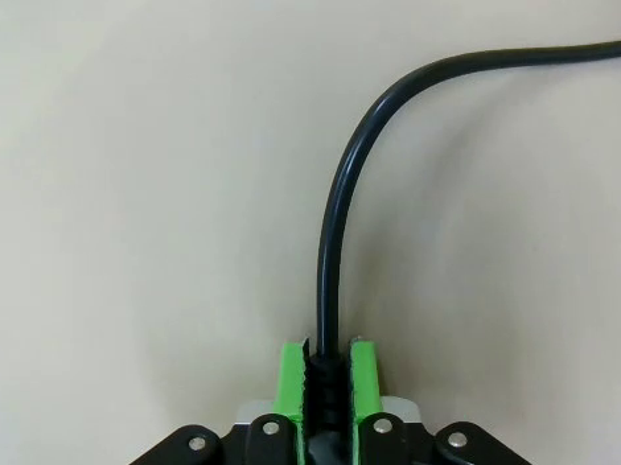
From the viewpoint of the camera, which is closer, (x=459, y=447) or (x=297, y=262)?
(x=459, y=447)

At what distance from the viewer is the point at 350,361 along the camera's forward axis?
0.455ft

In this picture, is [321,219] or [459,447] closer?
[459,447]

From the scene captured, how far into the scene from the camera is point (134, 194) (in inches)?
6.58

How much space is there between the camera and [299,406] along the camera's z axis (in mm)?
119

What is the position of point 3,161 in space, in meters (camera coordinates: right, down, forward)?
(-0.131, -0.031, 0.174)

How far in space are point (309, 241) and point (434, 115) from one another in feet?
0.20

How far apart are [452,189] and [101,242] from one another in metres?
0.13

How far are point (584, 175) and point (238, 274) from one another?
0.13 meters

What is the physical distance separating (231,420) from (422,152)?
0.383 ft

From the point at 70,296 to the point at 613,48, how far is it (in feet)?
0.76

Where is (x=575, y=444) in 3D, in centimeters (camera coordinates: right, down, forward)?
(10.2, 8.1, 15.1)

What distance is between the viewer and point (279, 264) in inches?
6.37

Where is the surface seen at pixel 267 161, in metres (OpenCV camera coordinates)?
(-0.015, -0.024, 0.162)

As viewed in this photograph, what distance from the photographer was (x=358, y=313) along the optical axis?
6.27 inches

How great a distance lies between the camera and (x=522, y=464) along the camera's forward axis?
0.09 metres

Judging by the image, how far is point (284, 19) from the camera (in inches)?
6.33

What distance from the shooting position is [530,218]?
0.501ft

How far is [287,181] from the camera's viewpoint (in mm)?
161

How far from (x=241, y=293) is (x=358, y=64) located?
89 mm
